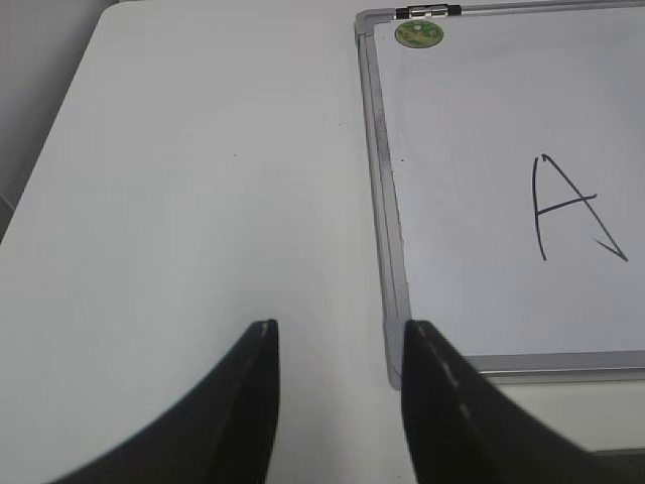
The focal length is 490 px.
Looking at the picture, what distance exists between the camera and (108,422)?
1.106 ft

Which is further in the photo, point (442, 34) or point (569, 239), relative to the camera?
point (442, 34)

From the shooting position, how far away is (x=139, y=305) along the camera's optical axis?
390 millimetres

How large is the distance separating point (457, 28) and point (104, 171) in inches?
16.58

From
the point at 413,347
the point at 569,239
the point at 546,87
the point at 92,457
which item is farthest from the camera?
the point at 546,87

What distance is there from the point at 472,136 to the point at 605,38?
225mm

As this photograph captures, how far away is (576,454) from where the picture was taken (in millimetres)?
68

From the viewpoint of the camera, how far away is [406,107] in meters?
0.508

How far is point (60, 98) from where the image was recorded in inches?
23.68

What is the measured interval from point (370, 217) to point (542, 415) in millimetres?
195

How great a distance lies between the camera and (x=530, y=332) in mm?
357

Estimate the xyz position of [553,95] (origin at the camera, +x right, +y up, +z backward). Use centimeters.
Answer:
(23.4, 13.2, -50.5)

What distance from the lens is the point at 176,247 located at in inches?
16.57

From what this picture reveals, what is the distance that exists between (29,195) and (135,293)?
16.4 cm

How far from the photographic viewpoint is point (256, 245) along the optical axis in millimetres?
418

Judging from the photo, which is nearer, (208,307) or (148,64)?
(208,307)

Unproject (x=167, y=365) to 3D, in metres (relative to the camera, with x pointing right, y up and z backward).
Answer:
(-0.111, -0.101, -0.359)
